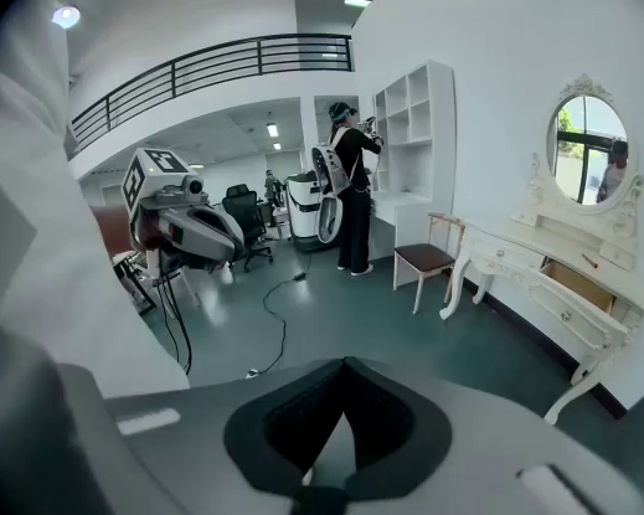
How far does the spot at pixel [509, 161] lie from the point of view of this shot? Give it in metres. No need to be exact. 0.79 m.
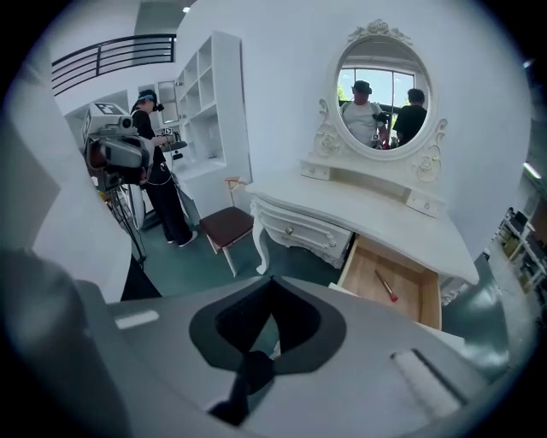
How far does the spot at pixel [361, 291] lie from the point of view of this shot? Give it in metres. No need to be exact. 0.29 m.
